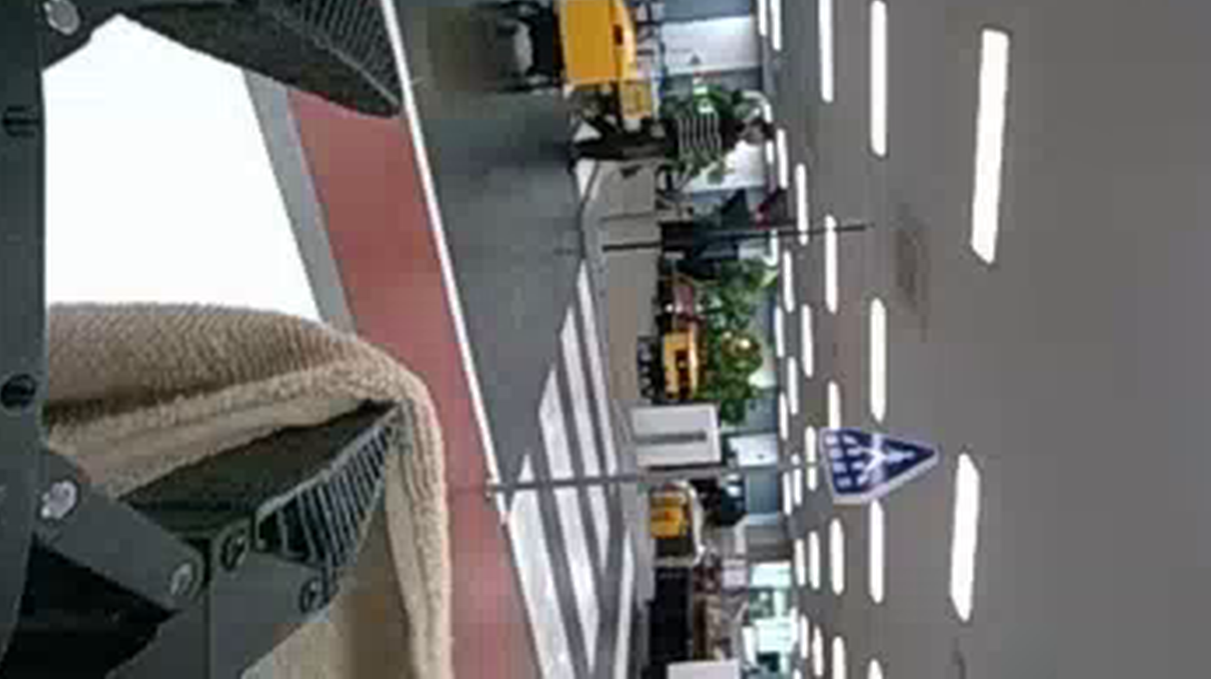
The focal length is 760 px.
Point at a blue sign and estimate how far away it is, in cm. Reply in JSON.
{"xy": [873, 460], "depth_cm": 333.1}
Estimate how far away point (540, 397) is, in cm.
471.3
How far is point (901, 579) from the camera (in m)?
6.85
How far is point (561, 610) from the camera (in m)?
4.62
